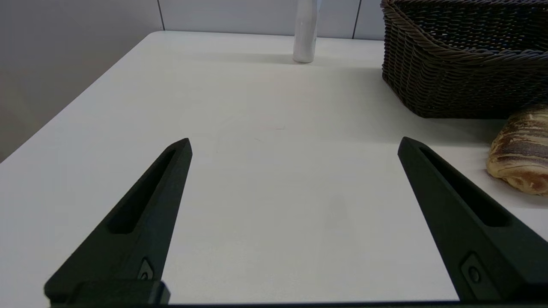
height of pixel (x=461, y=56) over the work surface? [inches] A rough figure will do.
4
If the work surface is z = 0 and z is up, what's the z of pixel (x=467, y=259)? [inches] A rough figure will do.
5
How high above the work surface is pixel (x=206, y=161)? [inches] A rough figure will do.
0
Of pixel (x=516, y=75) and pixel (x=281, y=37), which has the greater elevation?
pixel (x=516, y=75)
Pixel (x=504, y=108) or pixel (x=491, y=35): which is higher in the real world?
pixel (x=491, y=35)
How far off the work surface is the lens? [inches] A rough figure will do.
8
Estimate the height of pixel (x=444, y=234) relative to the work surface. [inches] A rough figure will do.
5
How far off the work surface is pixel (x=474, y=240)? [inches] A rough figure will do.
5
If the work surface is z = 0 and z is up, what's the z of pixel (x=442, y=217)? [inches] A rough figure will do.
5
